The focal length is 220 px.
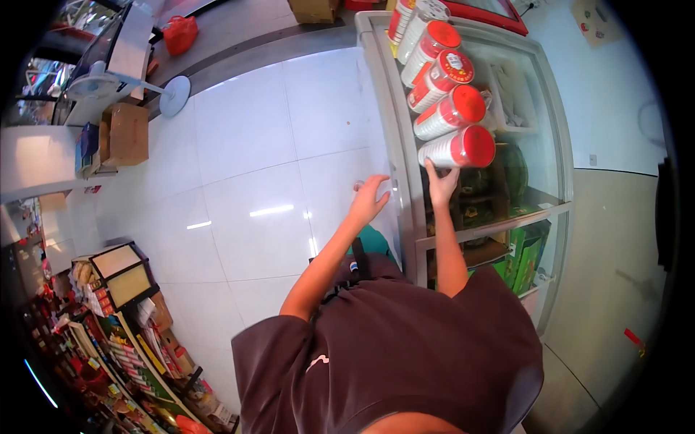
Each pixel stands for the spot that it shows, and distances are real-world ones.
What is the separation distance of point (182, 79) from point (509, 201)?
2388mm

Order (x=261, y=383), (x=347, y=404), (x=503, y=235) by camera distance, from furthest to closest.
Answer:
(x=503, y=235) → (x=261, y=383) → (x=347, y=404)

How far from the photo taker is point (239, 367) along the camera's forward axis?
290 millimetres

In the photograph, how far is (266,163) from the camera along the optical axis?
1.443m

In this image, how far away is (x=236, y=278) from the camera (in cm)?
156.4

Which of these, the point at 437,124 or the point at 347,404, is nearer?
the point at 347,404

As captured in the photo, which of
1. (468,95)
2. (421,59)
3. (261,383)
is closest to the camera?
(261,383)

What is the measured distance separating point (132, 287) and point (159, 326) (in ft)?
1.541

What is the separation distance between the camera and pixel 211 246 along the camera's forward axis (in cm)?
157.5

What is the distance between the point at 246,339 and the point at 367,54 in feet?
2.771

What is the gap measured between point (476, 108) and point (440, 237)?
1.019 feet

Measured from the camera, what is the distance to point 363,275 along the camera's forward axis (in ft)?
1.804

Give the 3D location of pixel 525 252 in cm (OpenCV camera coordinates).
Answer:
(86.0, 16.9, 71.6)

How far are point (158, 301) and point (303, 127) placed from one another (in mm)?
2113

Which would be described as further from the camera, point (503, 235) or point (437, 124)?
point (503, 235)

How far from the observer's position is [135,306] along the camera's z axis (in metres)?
1.290

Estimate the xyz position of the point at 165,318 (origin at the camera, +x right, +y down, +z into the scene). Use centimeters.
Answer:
(-172.5, 105.5, 159.6)

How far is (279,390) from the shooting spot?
0.209 metres

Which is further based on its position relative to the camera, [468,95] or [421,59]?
[421,59]

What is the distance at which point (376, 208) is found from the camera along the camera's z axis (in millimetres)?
532

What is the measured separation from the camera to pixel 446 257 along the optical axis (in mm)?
471

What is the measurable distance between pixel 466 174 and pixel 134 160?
260.4 centimetres

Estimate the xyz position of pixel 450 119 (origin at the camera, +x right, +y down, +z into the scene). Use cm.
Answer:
(25.8, -21.3, 41.6)
